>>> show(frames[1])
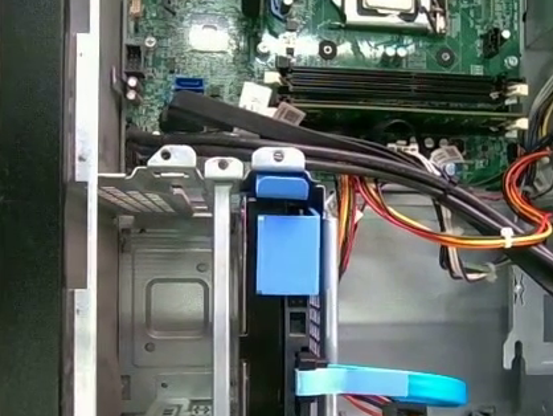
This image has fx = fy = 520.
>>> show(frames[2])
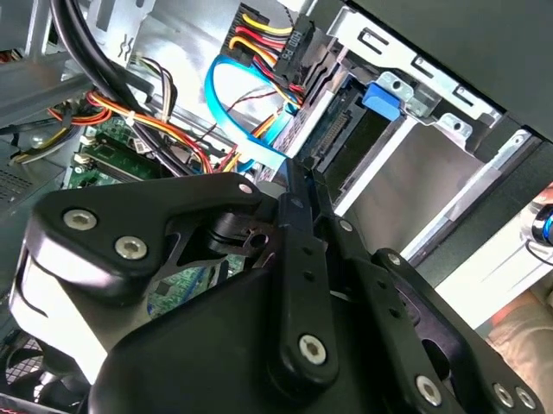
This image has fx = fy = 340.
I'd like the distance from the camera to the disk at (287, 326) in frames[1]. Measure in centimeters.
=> 17.3 centimeters
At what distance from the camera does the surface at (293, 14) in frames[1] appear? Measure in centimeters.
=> 32.9 centimeters
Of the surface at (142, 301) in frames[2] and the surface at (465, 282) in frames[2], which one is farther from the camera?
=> the surface at (465, 282) in frames[2]
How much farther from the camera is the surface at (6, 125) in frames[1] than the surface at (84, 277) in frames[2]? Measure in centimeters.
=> 8.3 centimeters
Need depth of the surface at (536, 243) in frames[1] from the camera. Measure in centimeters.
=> 24.2 centimeters
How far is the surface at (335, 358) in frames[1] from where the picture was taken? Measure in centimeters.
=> 17.8 centimeters
